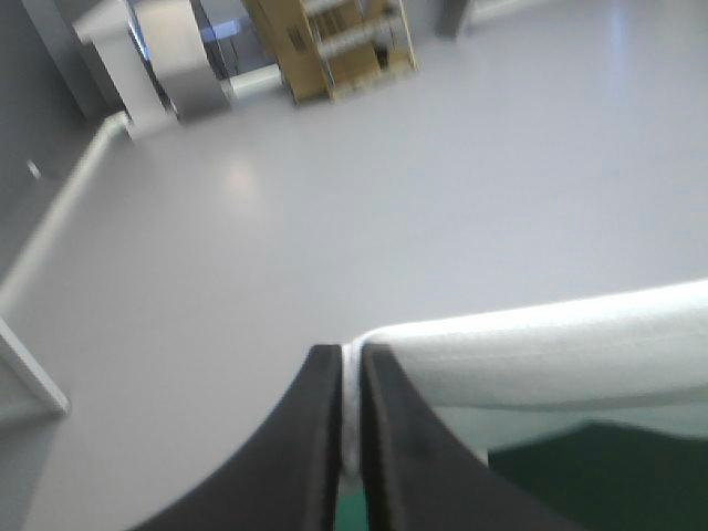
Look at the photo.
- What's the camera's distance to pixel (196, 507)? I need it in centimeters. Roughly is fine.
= 6
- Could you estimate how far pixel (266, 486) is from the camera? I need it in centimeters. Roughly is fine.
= 7
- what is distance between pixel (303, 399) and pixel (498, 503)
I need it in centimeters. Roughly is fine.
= 4
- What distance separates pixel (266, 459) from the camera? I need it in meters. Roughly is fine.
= 0.07
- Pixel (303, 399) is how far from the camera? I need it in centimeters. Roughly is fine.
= 9
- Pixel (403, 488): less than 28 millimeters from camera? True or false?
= false
